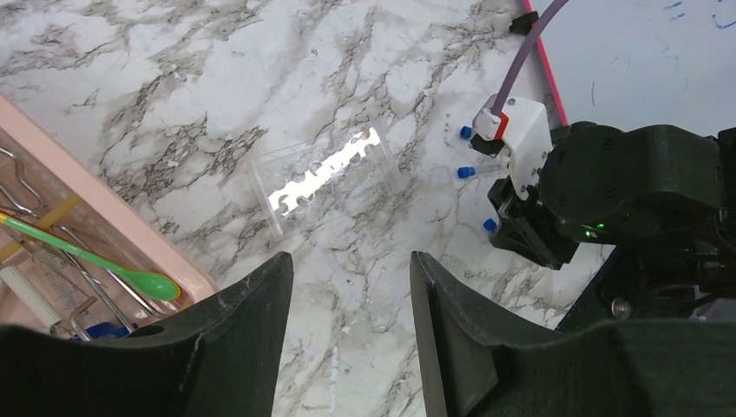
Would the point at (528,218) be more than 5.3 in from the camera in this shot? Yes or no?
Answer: Yes.
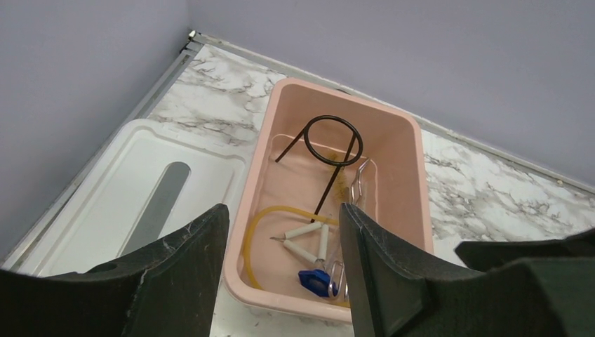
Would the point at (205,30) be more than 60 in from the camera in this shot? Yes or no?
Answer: No.
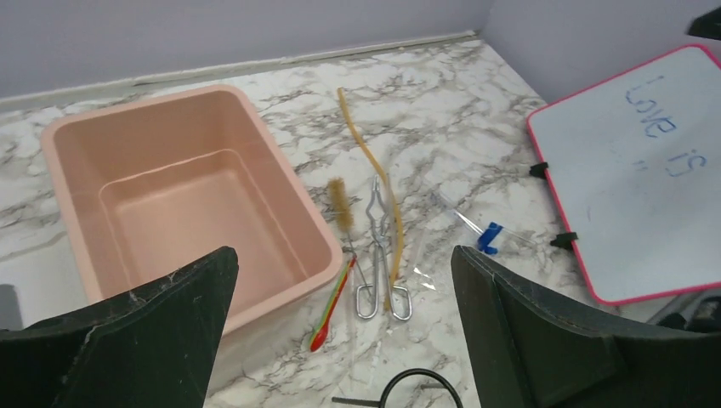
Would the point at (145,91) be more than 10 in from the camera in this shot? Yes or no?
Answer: Yes.
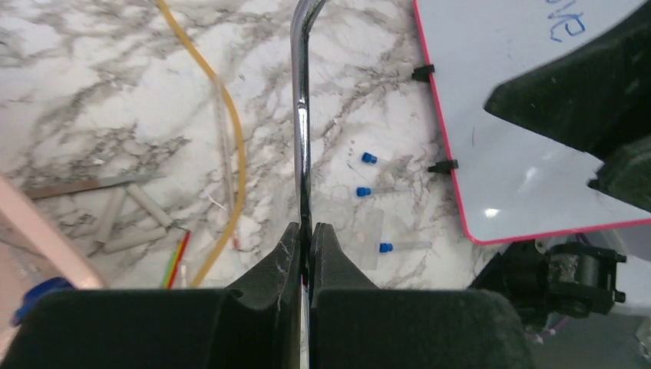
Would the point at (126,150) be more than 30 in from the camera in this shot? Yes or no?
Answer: No.
